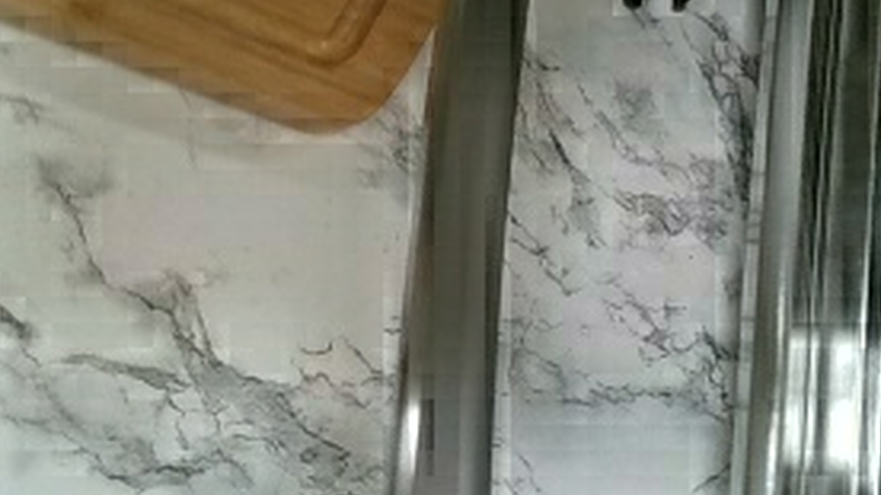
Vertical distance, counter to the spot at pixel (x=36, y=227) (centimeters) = 0.0
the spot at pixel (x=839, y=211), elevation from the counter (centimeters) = 3.5
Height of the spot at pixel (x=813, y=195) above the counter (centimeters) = 2.6
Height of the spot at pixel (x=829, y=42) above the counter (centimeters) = 2.7
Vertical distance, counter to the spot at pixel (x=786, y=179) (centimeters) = 2.0
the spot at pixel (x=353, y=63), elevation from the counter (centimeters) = 1.9
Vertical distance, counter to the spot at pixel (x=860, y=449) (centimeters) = 4.2
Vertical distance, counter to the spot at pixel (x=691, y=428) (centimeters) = 0.0
